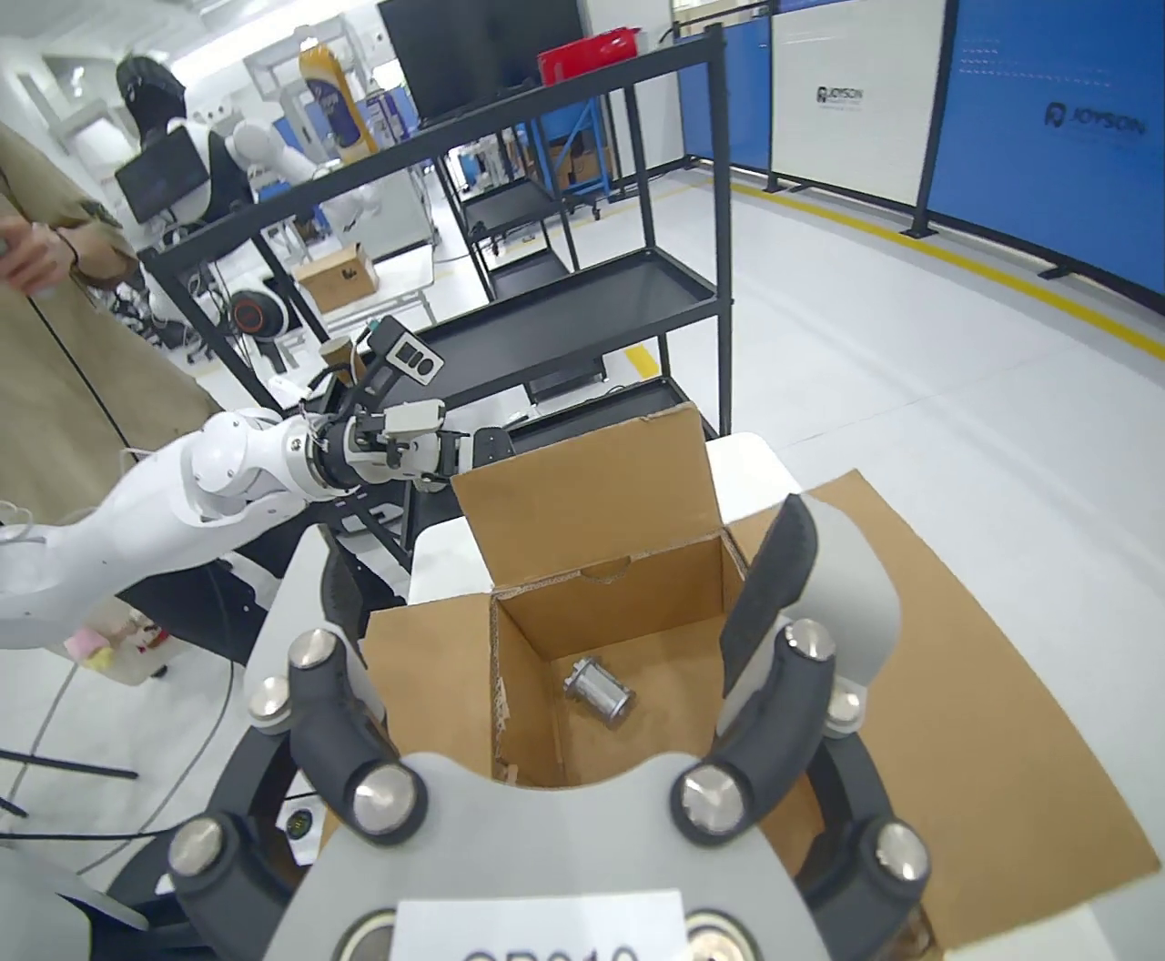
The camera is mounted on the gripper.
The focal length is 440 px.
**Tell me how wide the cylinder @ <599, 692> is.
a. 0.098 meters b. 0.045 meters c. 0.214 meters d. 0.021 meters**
b.

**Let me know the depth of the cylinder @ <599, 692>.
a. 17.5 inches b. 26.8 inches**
a.

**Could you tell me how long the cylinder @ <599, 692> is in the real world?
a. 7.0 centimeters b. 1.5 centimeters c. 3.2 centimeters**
a.

